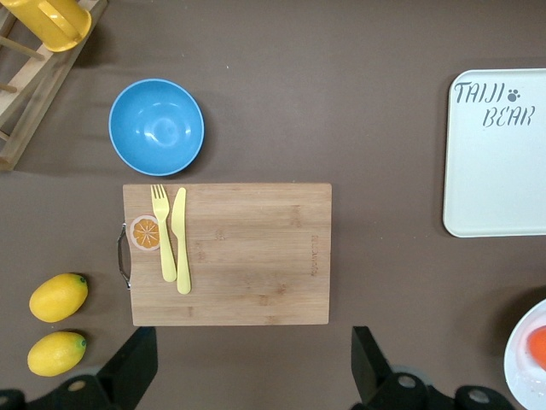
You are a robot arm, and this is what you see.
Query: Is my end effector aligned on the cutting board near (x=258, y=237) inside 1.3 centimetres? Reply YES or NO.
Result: NO
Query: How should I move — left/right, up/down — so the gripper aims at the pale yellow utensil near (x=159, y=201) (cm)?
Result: 17.2 left and 4.3 up
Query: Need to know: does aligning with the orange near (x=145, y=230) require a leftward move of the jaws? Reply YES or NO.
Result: YES
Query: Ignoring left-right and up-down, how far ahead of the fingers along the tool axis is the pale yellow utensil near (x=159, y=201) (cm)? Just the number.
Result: 35.8
